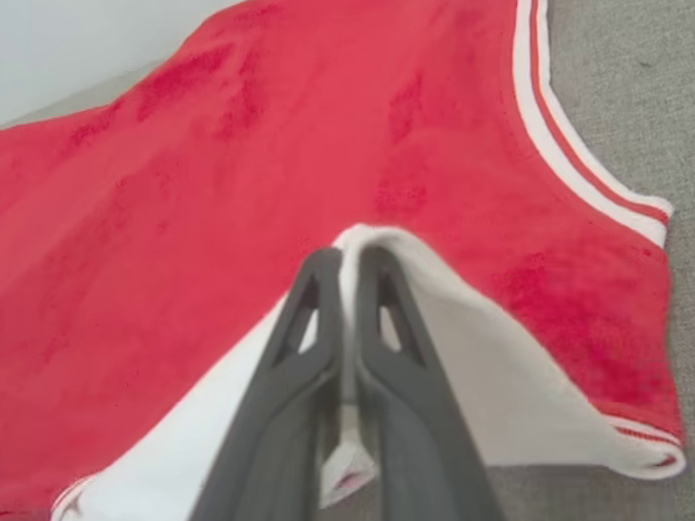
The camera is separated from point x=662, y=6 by 24 cm.
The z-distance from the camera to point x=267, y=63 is 33 cm.
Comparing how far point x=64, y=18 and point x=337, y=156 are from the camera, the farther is point x=64, y=18.
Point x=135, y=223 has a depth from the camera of 32 cm.
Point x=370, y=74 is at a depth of 28 cm.
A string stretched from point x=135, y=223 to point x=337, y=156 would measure 11 cm.
